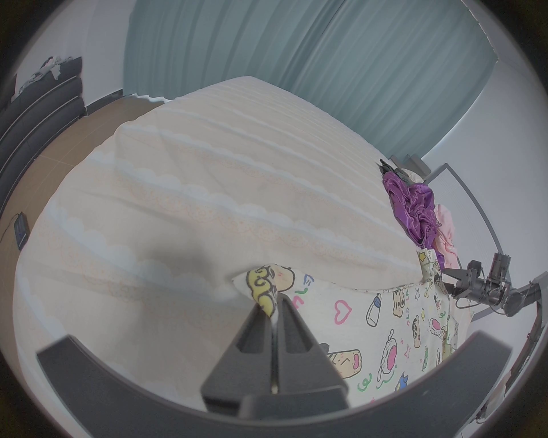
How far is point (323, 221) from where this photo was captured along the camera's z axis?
0.176 m

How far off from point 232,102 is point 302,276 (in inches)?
15.47

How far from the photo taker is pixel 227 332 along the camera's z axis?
78 millimetres

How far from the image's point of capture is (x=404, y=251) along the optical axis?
0.788 feet

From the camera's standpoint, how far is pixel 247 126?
0.243 metres

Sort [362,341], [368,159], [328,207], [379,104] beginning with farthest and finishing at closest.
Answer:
1. [379,104]
2. [368,159]
3. [328,207]
4. [362,341]

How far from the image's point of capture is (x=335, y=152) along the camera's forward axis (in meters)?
0.354

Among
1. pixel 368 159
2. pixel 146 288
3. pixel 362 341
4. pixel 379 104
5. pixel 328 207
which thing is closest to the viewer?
pixel 146 288

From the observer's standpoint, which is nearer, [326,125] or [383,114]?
[326,125]

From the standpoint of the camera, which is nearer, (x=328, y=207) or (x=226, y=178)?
(x=226, y=178)

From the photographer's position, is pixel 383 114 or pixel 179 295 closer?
pixel 179 295

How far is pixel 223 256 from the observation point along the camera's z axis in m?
0.107

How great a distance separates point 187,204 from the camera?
11.8cm

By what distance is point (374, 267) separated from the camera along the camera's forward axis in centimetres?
17.0

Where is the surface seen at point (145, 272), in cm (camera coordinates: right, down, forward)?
(-8.6, 3.6, 7.7)

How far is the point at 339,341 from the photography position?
3.64 inches

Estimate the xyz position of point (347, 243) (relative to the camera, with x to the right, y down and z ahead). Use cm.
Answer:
(9.3, 3.1, 17.3)

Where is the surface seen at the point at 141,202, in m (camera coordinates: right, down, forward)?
(-0.111, -0.014, 0.100)

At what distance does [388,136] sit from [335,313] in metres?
1.765

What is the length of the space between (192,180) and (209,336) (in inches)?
5.25

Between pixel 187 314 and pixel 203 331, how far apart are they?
0.015 metres

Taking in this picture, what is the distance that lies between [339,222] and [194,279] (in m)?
0.178

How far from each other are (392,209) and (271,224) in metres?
0.366
